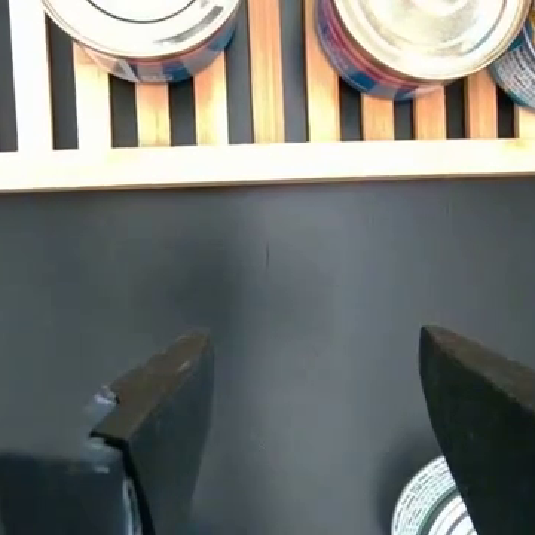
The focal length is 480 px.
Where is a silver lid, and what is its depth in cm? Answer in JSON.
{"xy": [437, 39], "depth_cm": 19.4}
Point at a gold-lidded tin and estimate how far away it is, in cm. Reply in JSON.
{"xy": [156, 39], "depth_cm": 18.6}
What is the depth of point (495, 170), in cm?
22.8
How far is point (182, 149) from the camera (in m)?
0.216
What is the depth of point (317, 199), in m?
0.240
